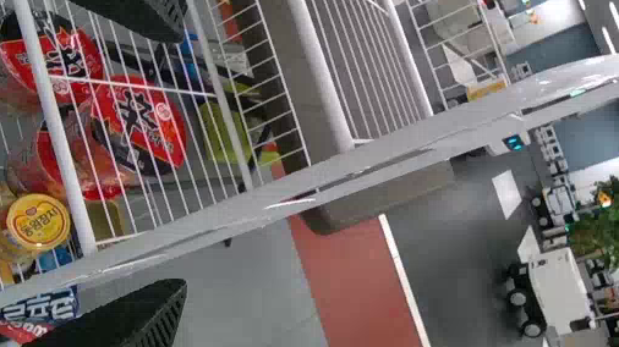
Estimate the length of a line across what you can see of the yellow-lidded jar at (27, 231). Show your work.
Real span ≈ 7.0 cm
Endpoints: (13, 203), (39, 254)
Span in pixels = √((39 - 13)² + (254 - 203)²) = 57 px
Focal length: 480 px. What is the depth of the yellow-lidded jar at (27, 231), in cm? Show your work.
Distance = focal length · real span / span in pixels = 480 · 7.0 / 57 = 58.9 cm
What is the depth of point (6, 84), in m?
0.606
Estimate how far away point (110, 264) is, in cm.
40.9
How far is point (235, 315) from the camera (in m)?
1.499
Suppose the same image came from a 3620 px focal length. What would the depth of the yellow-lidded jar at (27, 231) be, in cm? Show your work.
Distance = focal length · real span / span in pixels = 3620 · 7.0 / 57 = 444.6 cm
